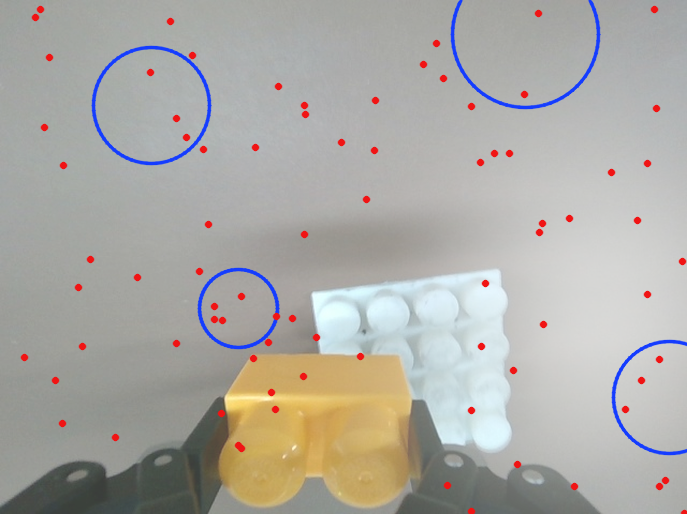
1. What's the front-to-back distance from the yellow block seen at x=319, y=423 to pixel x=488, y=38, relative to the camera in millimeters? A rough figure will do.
121 mm
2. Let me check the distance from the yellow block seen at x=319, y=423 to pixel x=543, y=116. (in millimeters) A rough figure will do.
239 mm
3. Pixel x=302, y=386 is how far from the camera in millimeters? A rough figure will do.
141 mm
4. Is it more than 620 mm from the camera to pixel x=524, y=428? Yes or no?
No
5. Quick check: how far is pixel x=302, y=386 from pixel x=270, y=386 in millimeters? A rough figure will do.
11 mm
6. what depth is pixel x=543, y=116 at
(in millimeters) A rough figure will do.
266 mm
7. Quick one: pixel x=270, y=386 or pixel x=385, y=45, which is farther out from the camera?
Pixel x=385, y=45
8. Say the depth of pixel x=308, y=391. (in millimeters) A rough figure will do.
136 mm
